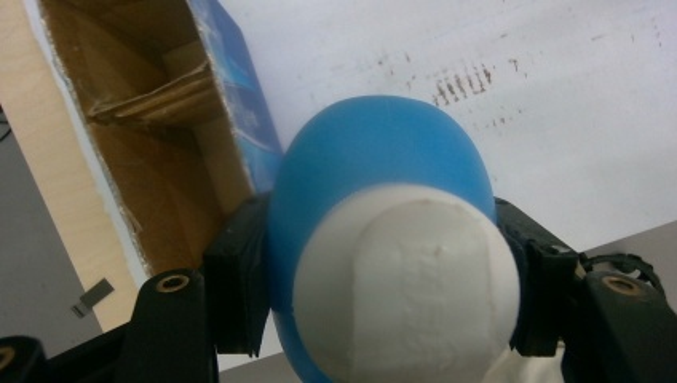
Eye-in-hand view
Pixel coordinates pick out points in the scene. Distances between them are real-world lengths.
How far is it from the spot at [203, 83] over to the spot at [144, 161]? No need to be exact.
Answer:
approximately 9 centimeters
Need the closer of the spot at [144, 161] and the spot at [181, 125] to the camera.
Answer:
the spot at [144, 161]
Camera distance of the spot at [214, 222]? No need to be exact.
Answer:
approximately 38 centimeters
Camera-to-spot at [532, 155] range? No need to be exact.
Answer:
approximately 41 centimeters
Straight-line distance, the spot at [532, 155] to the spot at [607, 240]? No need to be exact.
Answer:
approximately 14 centimeters
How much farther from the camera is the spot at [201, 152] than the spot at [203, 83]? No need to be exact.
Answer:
approximately 13 centimeters
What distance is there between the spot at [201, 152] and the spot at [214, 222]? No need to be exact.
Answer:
approximately 9 centimeters
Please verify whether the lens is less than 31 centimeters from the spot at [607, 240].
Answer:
no
